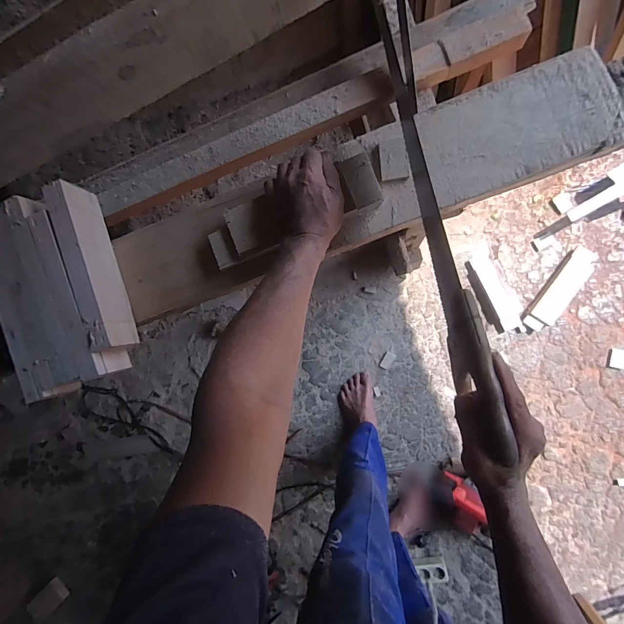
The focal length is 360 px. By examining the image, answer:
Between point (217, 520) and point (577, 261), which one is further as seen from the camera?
point (577, 261)

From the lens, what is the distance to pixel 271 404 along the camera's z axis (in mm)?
302

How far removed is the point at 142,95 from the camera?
0.663 m

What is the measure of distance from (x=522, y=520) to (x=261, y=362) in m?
0.304

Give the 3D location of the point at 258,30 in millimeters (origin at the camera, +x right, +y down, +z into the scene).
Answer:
(-94, -493, 624)

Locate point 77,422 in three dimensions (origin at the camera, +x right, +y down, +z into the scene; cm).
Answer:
(-84.5, 39.9, 128.9)

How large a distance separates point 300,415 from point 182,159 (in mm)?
866

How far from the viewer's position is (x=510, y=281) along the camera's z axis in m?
1.107

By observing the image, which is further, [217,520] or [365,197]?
[365,197]

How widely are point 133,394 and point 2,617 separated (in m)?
0.954

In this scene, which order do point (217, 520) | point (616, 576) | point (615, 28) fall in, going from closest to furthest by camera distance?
point (217, 520), point (615, 28), point (616, 576)

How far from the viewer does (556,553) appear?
1070 millimetres

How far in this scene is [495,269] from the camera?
1.093m

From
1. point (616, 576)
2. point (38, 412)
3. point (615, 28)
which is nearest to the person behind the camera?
point (615, 28)

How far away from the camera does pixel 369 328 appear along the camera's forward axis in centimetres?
118.0

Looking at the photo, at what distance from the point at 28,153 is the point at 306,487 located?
115.2cm

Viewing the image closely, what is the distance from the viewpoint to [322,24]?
107.3 centimetres

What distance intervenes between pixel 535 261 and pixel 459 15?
769mm

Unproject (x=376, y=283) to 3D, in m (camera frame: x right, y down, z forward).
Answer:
(0.212, -0.094, 1.171)

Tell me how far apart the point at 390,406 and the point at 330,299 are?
1.323ft

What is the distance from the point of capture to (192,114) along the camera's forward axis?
3.703ft

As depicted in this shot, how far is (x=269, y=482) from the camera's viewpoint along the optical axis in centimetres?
25.1

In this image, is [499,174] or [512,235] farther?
[512,235]
